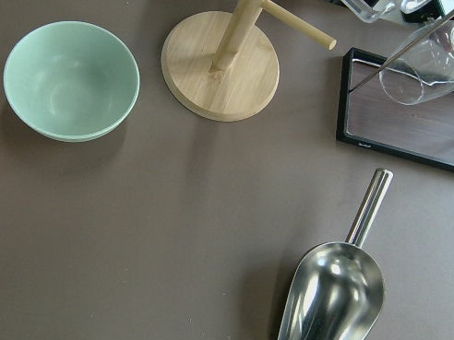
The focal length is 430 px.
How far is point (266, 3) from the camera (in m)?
0.401
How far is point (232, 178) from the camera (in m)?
0.493
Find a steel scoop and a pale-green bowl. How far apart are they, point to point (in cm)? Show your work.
Steel scoop: pixel (330, 308), depth ≈ 44.5 cm
Pale-green bowl: pixel (70, 79), depth ≈ 48.1 cm
Gap in the image plane ≈ 37.3 cm
Depth gap = 48.1 − 44.5 = 3.6 cm
Total distance = √(gap in the image plane² + depth gap²) = √(37.3² + 3.6²) = 37.5 cm
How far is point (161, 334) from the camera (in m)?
0.425
